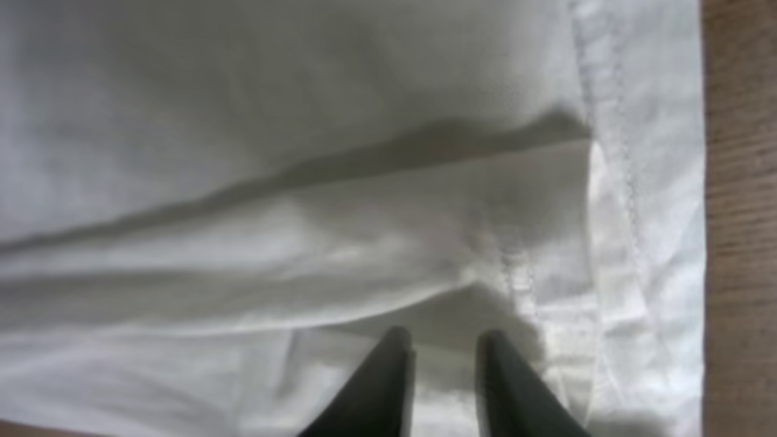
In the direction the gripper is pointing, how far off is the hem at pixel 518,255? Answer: About 2.1 cm.
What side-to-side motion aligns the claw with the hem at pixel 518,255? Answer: Should be 1.8 cm to the right.
